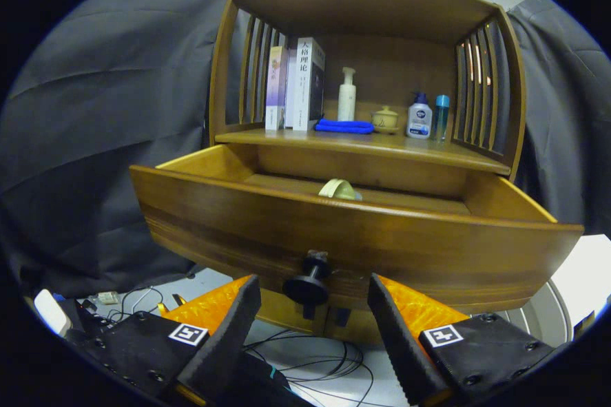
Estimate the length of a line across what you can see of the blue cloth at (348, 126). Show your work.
Real span ≈ 13.1 cm
Opposite edges: (316, 124), (373, 128)
Span in the image = √((373 − 316)² + (128 − 124)²) = 57 px
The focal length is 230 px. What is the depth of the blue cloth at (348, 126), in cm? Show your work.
Distance from the camera = focal length × real span ÷ span in the image = 230 × 13.1 ÷ 57 = 52.9 cm
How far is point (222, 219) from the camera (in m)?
0.19
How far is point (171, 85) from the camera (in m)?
0.67
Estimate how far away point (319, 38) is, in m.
0.55
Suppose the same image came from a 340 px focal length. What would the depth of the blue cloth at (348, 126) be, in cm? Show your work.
Distance from the camera = focal length × real span ÷ span in the image = 340 × 13.1 ÷ 57 = 78.1 cm
